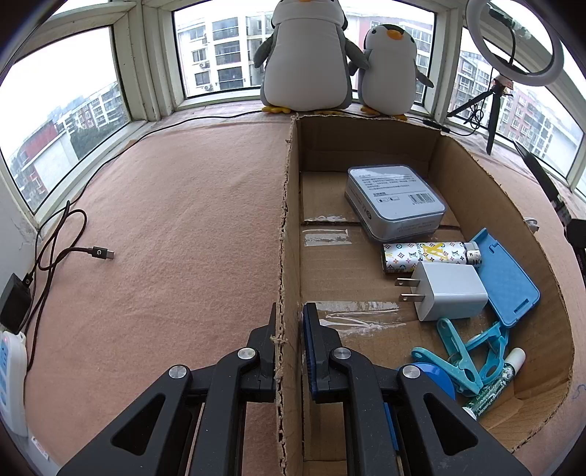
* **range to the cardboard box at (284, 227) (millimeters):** 97
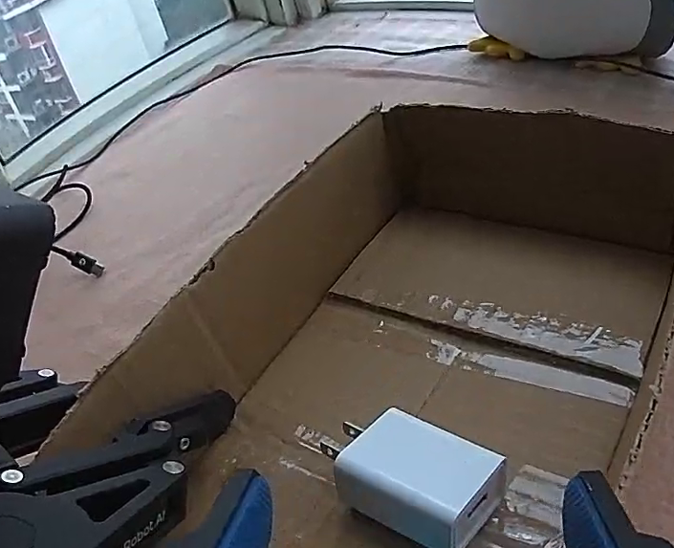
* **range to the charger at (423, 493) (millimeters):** 168
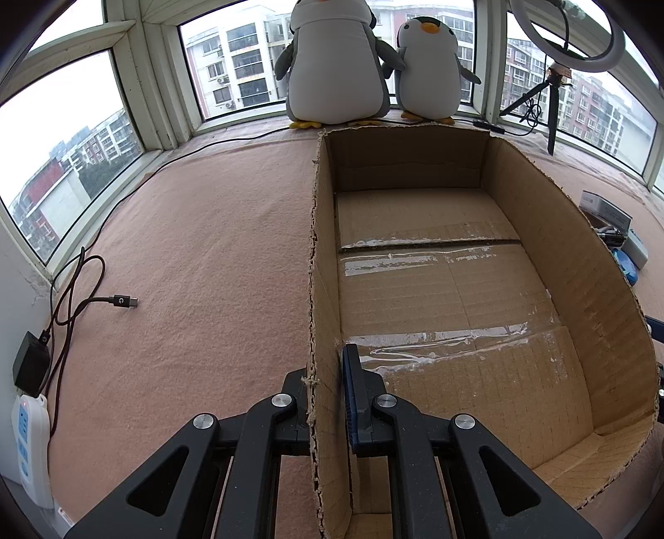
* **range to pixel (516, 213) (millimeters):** 174
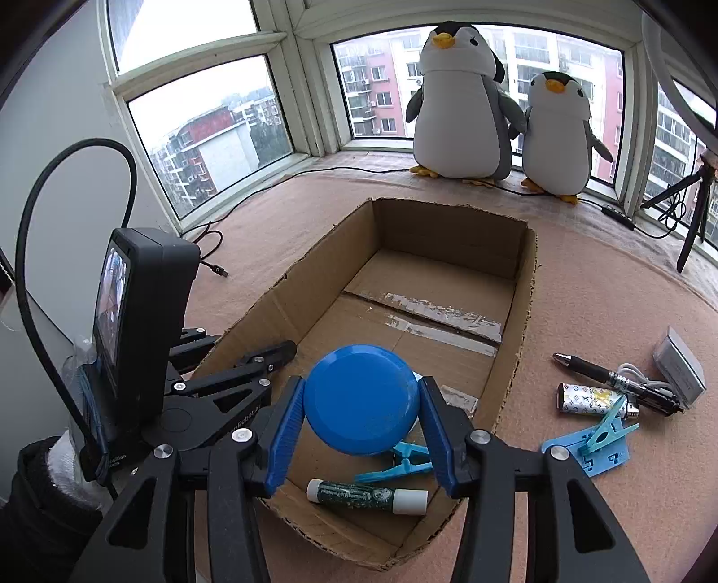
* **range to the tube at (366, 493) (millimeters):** 131
